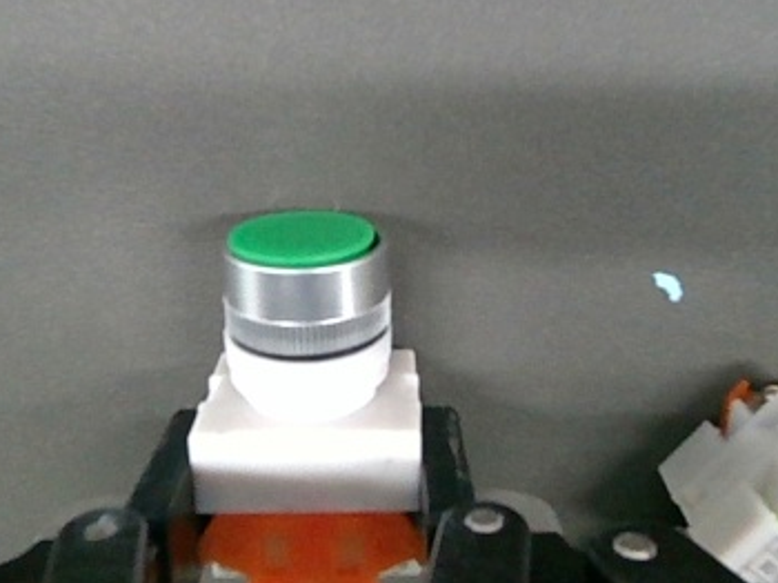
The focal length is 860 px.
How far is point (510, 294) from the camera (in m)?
0.160
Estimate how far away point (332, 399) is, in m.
0.136
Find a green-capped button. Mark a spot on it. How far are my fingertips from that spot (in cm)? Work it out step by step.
Where the fingertips would meet: pixel (317, 495), depth ≈ 16.4 cm
Green-capped button: pixel (278, 239), depth ≈ 14.0 cm
Ahead = object depth − fingertip depth = 14.0 − 16.4 = -2.4 cm
Right of the fingertips ≈ -0.5 cm
Down from the fingertips ≈ -5.1 cm
Straight-line distance = √(ahead² + right² + down²) = √((-2.4)² + (-0.5)² + (-5.1)²) = 5.7 cm
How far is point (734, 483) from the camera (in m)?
0.147
